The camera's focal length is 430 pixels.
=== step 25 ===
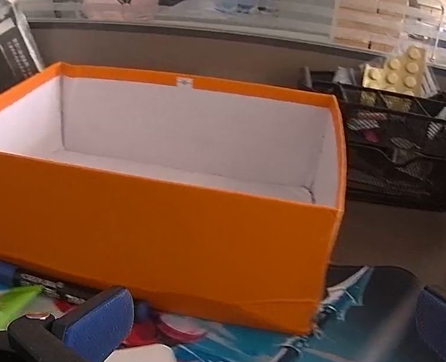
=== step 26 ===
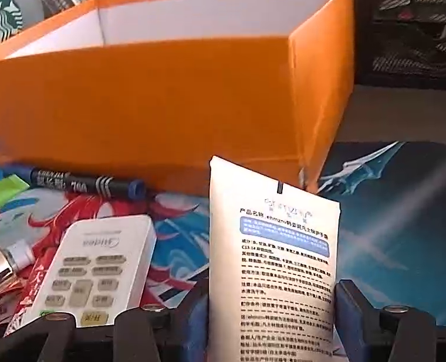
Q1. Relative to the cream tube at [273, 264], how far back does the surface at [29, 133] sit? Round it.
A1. 0.20 m

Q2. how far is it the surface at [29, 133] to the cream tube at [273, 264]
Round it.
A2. 0.26 m

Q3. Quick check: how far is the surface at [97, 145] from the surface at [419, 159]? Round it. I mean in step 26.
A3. 0.22 m

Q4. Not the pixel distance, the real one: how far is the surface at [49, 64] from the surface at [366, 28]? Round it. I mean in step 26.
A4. 0.28 m

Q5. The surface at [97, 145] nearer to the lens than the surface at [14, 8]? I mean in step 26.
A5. Yes

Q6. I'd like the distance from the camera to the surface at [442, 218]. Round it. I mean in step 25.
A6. 0.43 m

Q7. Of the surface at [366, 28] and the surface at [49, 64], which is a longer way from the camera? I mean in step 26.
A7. The surface at [366, 28]

